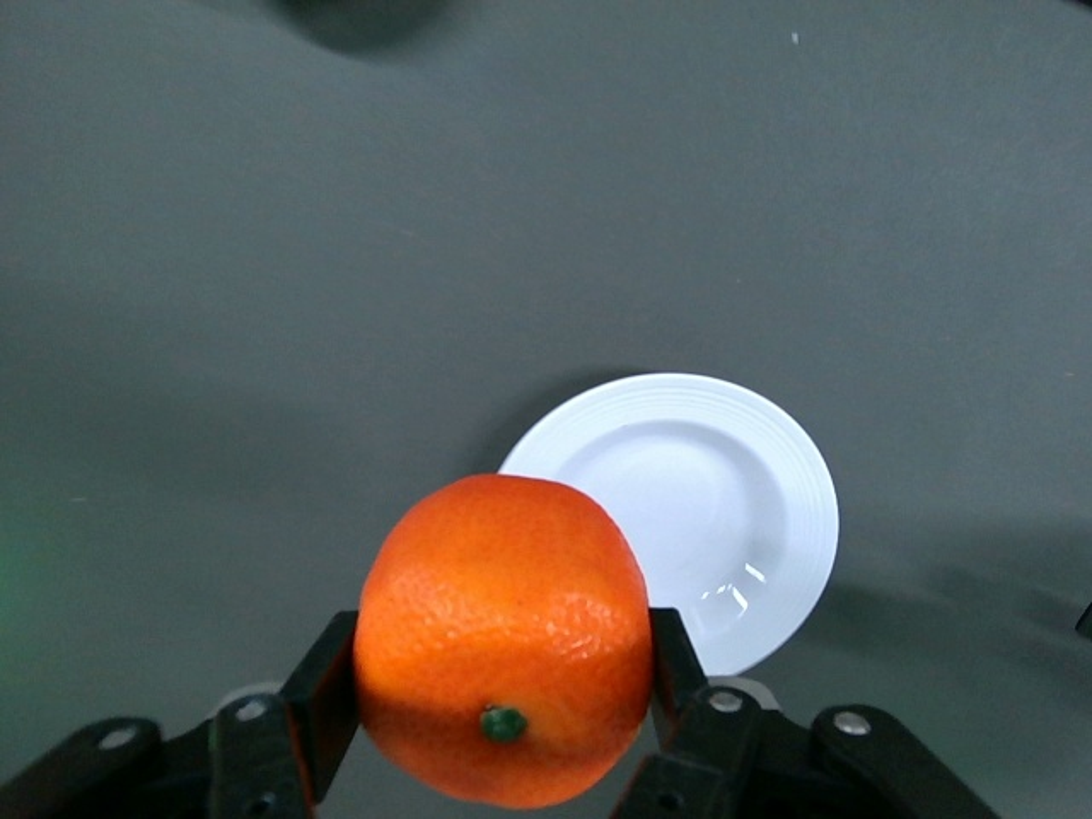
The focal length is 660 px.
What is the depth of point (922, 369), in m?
0.416
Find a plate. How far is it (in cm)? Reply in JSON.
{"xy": [714, 485], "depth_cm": 42.6}
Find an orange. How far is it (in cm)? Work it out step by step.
Location: (502, 649)
Edges: (358, 624), (650, 657)
Size in the image = √((650 - 358)² + (657 - 624)²) = 294 px
True size ≈ 6.1 cm
Depth = focal length × true size / size in the image = 660 × 6.1 / 294 = 13.7 cm
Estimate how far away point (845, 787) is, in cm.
9.7
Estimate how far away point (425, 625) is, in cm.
12.8
